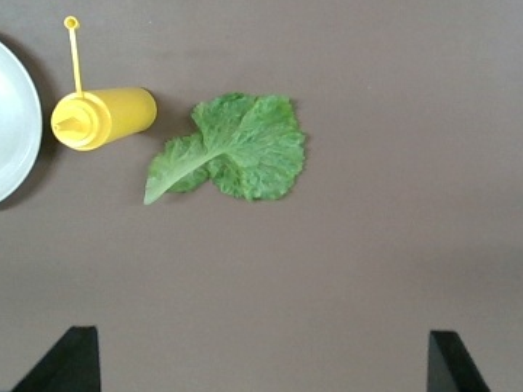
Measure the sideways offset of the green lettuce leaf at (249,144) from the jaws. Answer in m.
0.043 m to the left.
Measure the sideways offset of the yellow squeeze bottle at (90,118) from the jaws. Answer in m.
0.154 m to the left.
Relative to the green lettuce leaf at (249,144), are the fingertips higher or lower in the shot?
Lower.
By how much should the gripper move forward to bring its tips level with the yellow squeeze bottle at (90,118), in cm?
~28.1 cm.
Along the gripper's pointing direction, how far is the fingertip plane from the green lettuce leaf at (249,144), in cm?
~41.0 cm.
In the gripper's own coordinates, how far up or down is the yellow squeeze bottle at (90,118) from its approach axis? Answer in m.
0.044 m up.
